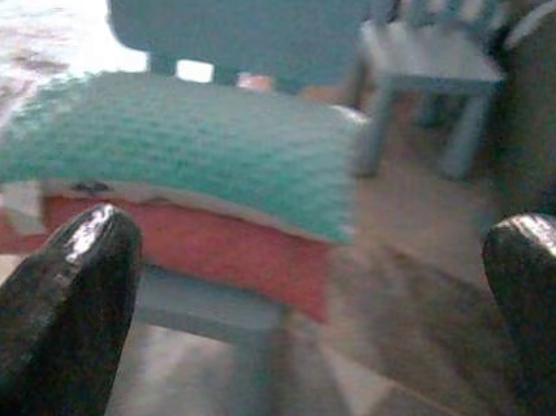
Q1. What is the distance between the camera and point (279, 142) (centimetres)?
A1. 60.6 cm

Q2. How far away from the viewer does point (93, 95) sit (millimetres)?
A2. 660 mm

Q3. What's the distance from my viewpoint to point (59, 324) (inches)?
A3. 2.6 in

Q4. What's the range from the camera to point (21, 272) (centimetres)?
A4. 7.3 cm

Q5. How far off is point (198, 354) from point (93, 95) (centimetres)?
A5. 50.8 cm

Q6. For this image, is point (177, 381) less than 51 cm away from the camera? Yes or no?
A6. no

